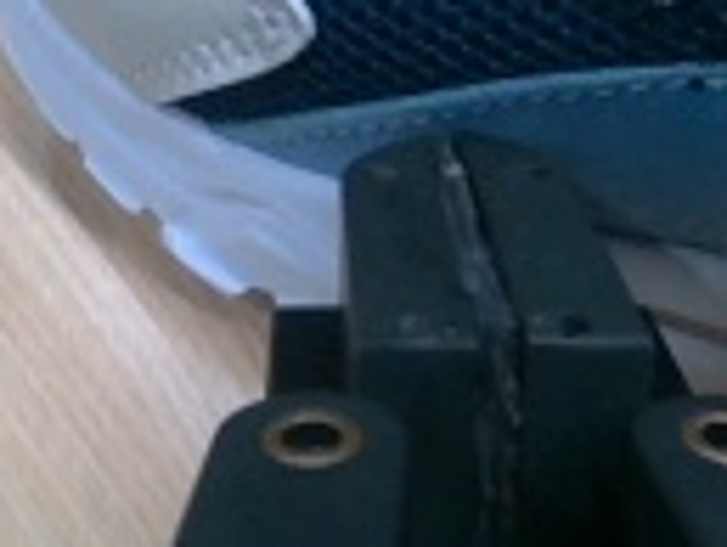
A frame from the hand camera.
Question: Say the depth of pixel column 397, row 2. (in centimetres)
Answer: 11.0 cm

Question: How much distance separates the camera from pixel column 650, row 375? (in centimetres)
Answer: 7.6 cm

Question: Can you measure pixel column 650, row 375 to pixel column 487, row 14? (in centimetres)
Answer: 4.4 cm

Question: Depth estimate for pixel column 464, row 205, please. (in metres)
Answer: 0.093 m

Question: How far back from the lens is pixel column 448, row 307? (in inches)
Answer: 3.2 in

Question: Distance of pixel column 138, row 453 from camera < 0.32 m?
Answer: yes

